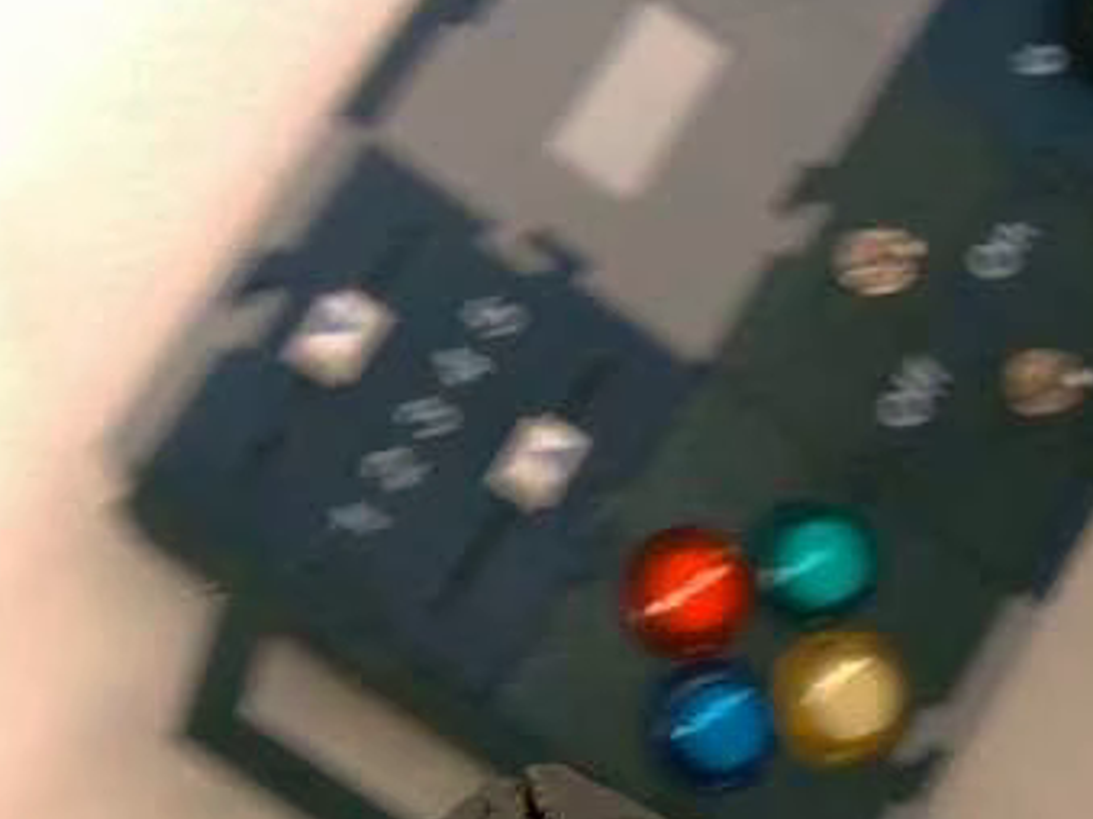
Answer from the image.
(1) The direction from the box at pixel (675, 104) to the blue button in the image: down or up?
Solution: Down.
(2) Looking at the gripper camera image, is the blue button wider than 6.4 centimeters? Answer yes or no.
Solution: No.
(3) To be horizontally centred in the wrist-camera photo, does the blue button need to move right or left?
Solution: Left.
